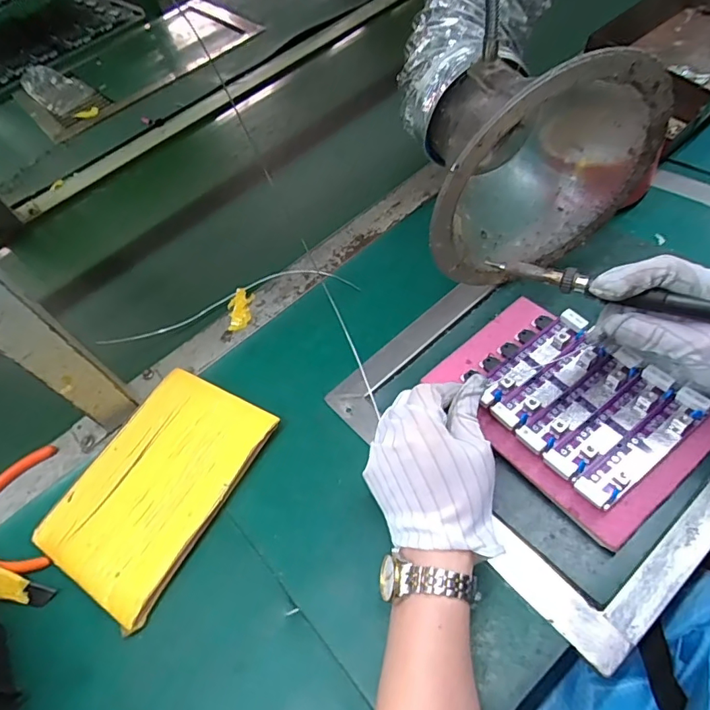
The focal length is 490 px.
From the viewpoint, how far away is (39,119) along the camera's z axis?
0.895m

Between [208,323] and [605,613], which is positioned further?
[208,323]

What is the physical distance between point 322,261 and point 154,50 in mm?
789

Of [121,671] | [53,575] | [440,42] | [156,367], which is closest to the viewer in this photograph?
[121,671]

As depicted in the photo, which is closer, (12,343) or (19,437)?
(12,343)

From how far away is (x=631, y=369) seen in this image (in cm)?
40.5

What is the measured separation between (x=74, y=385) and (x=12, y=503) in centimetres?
14.3

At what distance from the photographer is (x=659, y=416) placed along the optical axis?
379 millimetres

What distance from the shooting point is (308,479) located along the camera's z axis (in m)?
0.429

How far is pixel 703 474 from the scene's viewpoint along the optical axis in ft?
1.206

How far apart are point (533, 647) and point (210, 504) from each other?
26.3 centimetres

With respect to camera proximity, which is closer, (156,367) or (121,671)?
(121,671)

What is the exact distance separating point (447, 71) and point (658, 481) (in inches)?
15.23

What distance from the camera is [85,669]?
0.373 meters

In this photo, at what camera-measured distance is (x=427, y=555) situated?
307 mm

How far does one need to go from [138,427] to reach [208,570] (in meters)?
0.159

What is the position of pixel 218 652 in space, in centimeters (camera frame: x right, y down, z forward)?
(-10.0, 21.7, 36.0)

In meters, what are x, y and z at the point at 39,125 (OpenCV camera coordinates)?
(-0.567, -0.413, 0.886)

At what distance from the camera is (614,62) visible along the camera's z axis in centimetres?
33.7

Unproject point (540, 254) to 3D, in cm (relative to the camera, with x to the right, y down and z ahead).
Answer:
(18.8, -10.2, 50.0)

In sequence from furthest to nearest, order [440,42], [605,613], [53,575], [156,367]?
[156,367] → [440,42] → [53,575] → [605,613]

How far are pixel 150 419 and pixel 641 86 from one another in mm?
498

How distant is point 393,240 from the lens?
1.907ft
